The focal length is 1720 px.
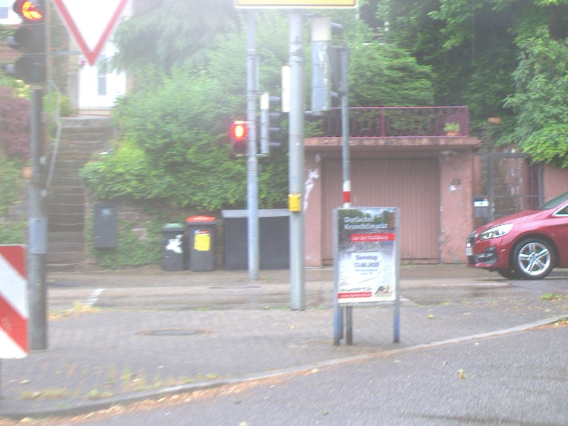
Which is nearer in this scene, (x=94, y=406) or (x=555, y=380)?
(x=94, y=406)

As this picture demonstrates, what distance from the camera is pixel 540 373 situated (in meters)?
13.3

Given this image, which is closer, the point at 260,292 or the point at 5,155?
the point at 260,292

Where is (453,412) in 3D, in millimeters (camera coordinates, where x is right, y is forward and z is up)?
(1119, 11348, -1307)

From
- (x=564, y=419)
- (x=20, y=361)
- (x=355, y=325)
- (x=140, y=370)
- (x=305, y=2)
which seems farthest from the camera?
(x=305, y=2)

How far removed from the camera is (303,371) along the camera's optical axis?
13585 mm

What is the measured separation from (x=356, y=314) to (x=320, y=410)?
499 cm

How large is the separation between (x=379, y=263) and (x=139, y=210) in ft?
59.8

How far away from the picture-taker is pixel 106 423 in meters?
11.4

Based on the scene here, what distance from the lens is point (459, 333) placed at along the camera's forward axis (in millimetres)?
16544

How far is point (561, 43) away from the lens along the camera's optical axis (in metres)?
34.2

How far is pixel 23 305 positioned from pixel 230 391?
159 centimetres

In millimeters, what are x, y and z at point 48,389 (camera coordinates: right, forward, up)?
(-1589, 11563, -1181)

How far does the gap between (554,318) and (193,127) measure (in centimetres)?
1676

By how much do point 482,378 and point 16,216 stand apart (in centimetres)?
2152

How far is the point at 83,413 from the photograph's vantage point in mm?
11374

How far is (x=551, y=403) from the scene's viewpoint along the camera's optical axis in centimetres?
1168

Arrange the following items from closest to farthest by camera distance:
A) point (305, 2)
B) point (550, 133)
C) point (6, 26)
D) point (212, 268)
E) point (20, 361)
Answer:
point (212, 268) < point (20, 361) < point (305, 2) < point (550, 133) < point (6, 26)

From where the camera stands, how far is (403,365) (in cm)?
1382

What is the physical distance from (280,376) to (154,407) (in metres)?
1.96

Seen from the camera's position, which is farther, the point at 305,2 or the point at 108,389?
the point at 305,2

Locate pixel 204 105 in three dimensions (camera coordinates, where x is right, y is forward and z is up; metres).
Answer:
(-1.55, 33.69, 2.09)

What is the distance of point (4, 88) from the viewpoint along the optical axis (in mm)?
34760
